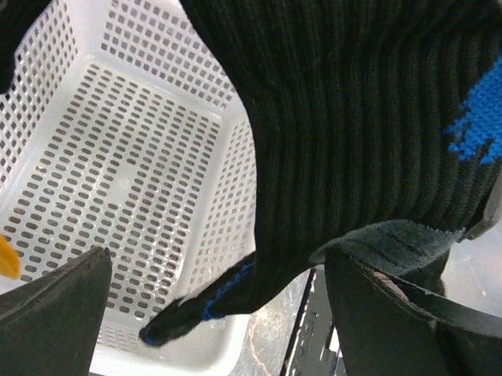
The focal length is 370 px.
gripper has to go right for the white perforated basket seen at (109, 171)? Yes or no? No.
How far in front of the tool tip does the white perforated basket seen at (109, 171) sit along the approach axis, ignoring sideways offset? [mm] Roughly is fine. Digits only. 202
